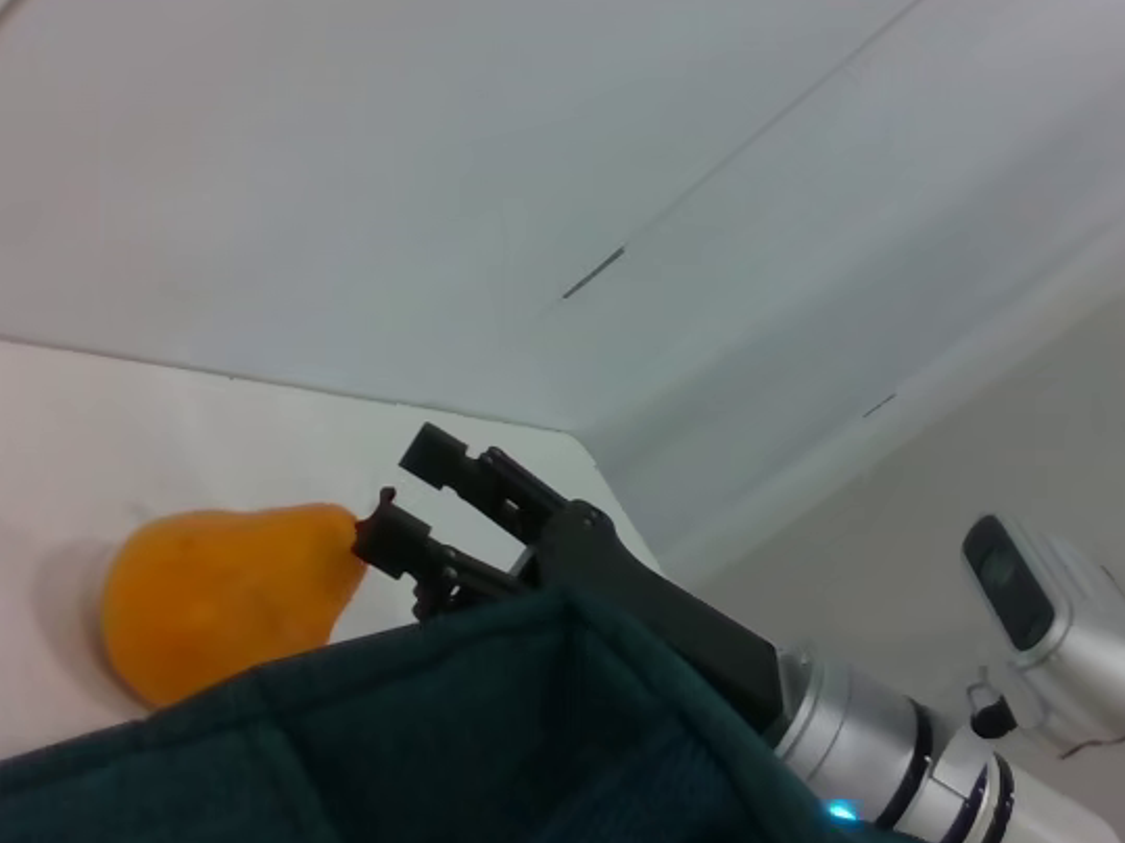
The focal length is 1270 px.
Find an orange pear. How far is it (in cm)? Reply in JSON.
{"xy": [222, 593], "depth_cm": 38.7}
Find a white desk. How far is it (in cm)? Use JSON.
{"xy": [55, 432], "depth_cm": 45.3}
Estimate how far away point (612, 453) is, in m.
0.979
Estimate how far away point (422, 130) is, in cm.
47.9
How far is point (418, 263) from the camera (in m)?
0.566
